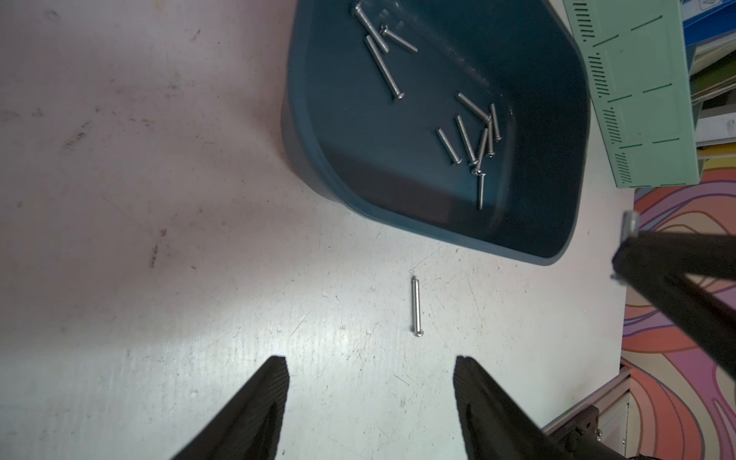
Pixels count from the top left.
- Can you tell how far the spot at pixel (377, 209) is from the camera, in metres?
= 0.108
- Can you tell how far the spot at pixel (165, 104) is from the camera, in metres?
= 0.121
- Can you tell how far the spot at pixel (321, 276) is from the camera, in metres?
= 0.167
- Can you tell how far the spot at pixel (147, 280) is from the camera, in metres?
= 0.121
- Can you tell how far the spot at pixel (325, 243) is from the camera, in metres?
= 0.168
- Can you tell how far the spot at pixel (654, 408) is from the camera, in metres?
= 0.521
